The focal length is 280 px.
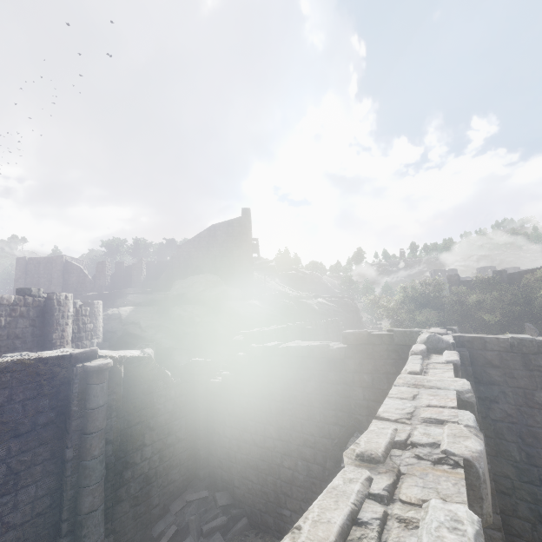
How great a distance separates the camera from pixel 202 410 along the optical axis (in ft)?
38.4

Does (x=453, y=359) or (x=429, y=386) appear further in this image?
(x=453, y=359)

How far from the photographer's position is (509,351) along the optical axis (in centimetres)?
661

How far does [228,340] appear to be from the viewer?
29044 millimetres

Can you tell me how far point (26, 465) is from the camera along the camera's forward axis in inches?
282

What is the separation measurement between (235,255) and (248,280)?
3.91 metres

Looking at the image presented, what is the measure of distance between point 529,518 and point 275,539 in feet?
24.2

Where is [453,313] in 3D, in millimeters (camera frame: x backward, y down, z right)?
(-27045, 4263, 17902)

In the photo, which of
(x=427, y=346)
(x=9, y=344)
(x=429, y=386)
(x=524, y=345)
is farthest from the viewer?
(x=9, y=344)

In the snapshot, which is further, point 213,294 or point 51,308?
point 213,294

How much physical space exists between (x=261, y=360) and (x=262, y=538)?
578 cm

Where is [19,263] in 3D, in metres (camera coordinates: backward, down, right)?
(-36.53, -0.89, -32.77)

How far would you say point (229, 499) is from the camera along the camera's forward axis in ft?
34.4

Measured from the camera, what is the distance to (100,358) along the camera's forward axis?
8905 millimetres

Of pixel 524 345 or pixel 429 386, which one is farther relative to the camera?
pixel 524 345

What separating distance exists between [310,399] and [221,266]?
30565 millimetres

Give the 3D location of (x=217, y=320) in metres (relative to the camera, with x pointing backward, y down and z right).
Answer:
(-29.50, 5.35, -5.66)

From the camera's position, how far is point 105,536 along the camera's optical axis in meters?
8.12

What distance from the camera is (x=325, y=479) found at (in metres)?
8.71

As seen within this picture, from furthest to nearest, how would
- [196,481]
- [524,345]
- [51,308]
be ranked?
[51,308] > [196,481] > [524,345]

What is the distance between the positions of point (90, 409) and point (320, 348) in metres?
7.11

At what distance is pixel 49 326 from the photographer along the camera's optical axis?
541 inches

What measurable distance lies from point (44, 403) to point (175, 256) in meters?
31.7
